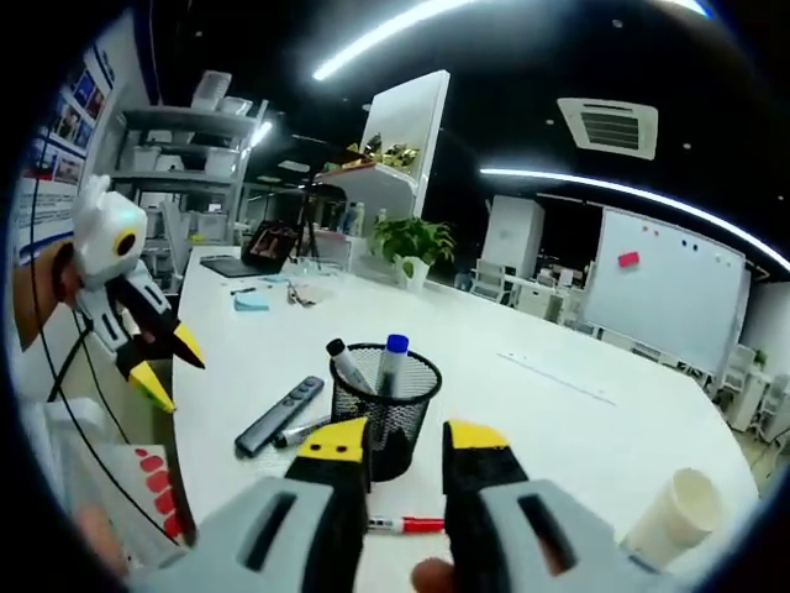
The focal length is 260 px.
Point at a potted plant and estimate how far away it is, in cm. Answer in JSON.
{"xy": [412, 241], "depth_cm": 99.9}
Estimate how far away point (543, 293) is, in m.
2.89
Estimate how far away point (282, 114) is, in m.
3.03
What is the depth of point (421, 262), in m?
1.05
